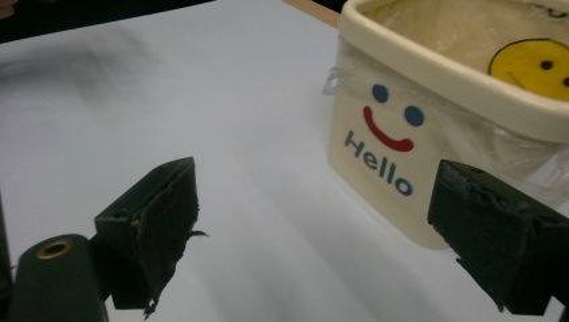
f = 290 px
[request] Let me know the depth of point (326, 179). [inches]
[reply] Around 11.8 in.
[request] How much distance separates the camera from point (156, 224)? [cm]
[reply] Approximately 6.9 cm.
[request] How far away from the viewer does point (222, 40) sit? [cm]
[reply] I'd say 49.5 cm.
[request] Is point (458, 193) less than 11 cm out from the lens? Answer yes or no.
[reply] Yes
